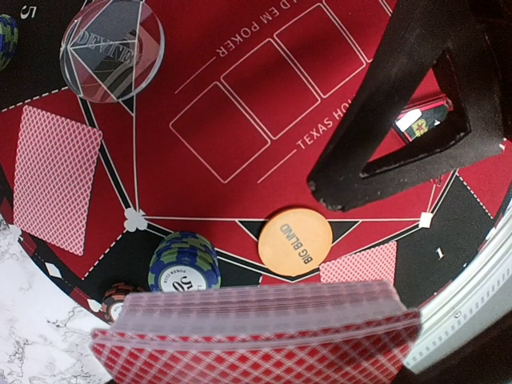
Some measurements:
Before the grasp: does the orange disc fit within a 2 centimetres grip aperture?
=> No.
